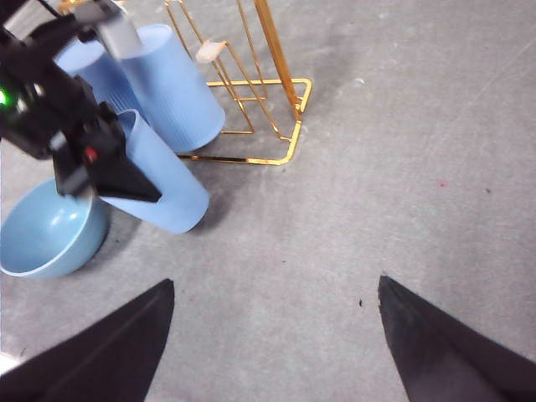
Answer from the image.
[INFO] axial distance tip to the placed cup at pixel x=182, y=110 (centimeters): 28.3
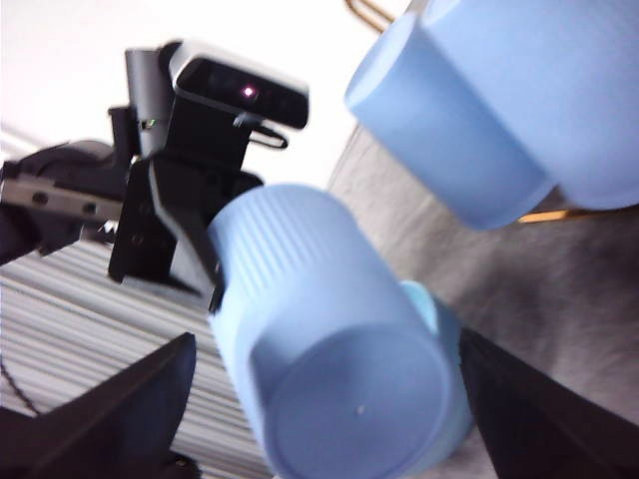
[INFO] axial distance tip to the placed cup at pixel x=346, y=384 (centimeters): 0.9
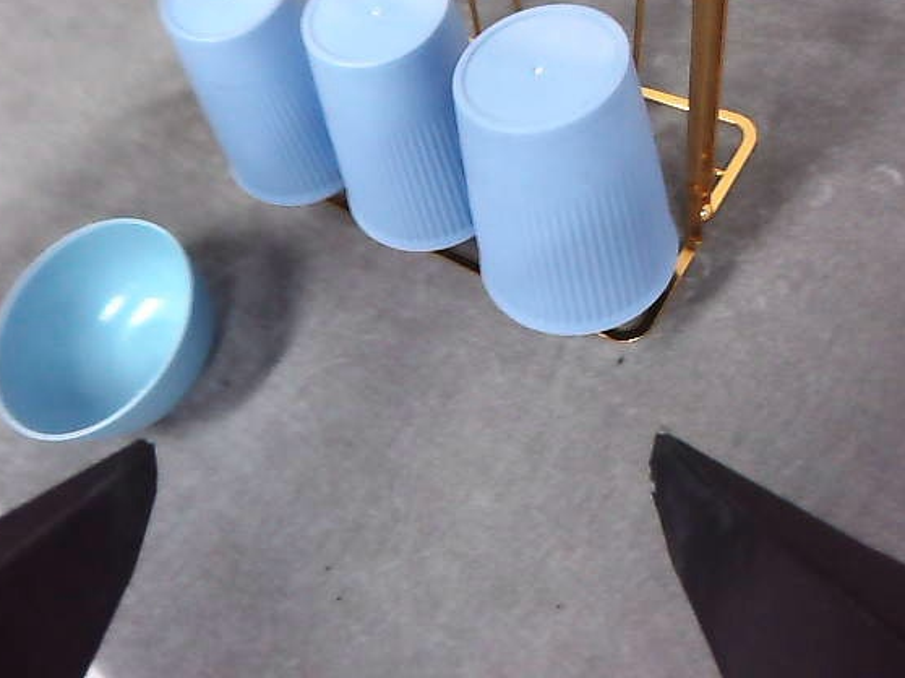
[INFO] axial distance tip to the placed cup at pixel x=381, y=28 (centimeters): 17.5
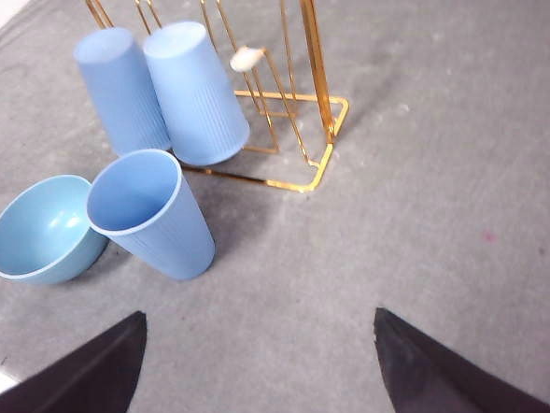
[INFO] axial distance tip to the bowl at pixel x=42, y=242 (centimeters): 31.6
